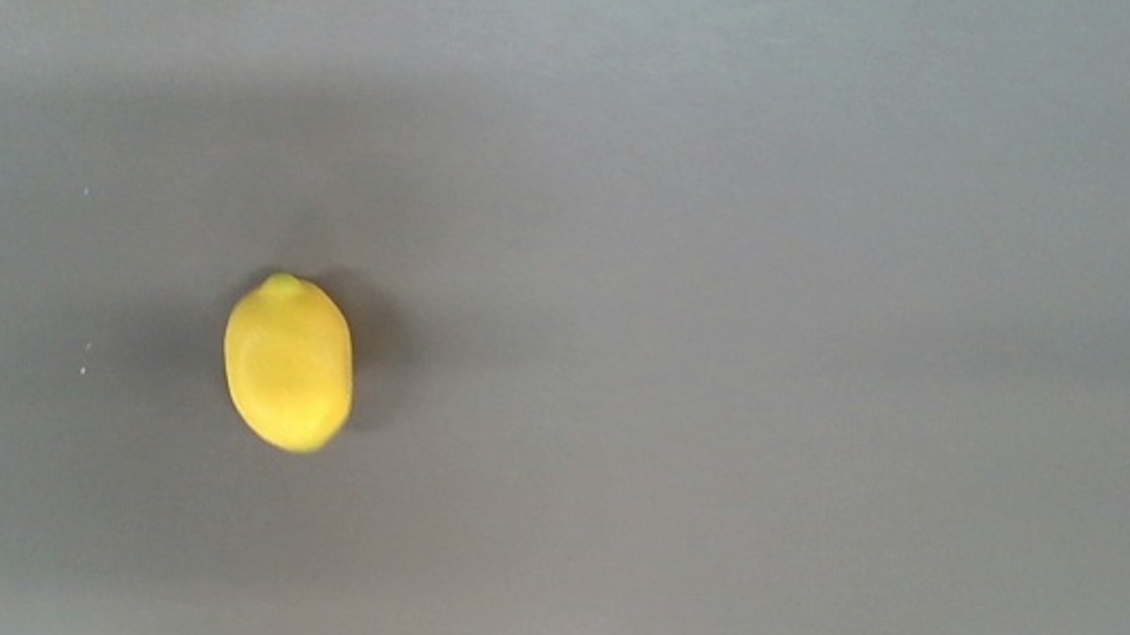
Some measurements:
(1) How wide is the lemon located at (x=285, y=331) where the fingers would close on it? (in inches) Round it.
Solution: 2 inches.
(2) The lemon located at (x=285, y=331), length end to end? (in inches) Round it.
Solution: 3 inches.
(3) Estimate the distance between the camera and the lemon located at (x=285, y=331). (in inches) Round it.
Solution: 16 inches.
